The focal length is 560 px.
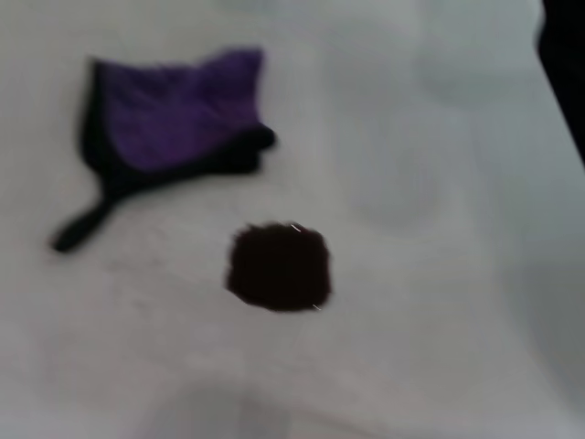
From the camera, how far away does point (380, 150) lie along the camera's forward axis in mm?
387

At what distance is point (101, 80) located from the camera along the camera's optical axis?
1.249ft

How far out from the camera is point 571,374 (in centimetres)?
33.5

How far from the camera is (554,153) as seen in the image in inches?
15.85

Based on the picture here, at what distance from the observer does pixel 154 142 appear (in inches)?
14.55

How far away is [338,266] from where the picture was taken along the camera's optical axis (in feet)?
1.133

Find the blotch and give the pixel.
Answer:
[279, 267]

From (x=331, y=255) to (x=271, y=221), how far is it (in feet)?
0.144

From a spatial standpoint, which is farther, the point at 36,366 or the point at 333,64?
the point at 333,64

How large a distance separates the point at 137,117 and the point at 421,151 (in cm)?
19.6

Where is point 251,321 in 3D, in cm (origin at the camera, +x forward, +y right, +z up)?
(32.4, -2.0, -5.8)

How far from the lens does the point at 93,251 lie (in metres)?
0.333

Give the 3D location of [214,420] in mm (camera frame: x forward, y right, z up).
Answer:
(300, -39, -106)

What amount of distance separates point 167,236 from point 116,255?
32 mm

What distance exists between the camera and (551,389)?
0.329 m

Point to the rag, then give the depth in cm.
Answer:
(174, 120), 37.9 cm

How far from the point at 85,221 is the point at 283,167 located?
0.425ft

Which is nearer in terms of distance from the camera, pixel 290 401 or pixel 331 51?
pixel 290 401
